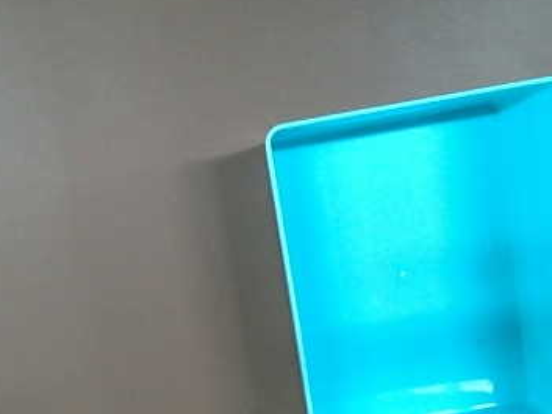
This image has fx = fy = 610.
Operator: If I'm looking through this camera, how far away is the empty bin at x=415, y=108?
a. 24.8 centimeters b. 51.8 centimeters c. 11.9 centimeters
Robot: b.
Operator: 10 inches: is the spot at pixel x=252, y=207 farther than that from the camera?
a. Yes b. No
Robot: a.
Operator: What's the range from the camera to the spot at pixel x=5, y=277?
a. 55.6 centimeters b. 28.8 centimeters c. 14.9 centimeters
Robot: a.
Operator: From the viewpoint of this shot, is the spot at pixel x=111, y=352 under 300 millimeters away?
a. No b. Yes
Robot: a.
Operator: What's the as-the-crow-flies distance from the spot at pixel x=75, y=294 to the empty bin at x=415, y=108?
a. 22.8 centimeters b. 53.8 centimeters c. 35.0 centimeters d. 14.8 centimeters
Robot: c.
